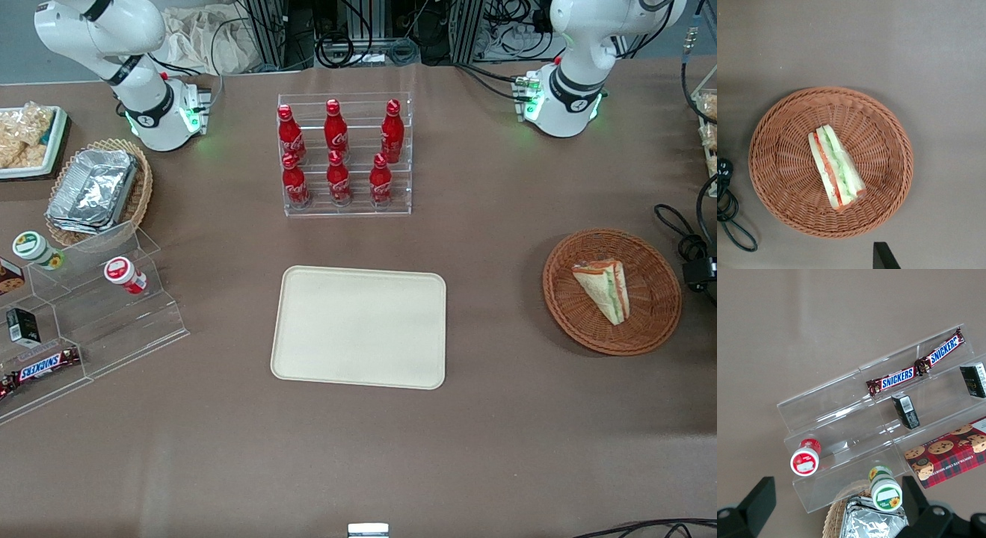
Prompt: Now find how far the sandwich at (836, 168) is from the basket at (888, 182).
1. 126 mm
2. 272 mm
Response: 1. 126 mm

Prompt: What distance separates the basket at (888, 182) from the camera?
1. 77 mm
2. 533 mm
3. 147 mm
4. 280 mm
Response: 2. 533 mm

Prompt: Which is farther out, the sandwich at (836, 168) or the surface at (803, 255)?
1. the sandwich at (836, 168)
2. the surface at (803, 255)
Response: 2. the surface at (803, 255)

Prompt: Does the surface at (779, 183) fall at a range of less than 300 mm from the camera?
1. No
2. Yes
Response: 1. No

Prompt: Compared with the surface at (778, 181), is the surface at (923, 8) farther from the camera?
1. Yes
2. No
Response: 2. No

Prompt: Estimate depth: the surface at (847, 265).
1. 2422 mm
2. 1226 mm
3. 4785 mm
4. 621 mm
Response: 4. 621 mm

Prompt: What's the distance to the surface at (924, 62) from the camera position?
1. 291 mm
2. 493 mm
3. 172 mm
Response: 2. 493 mm

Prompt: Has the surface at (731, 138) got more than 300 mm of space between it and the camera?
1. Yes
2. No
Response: 1. Yes

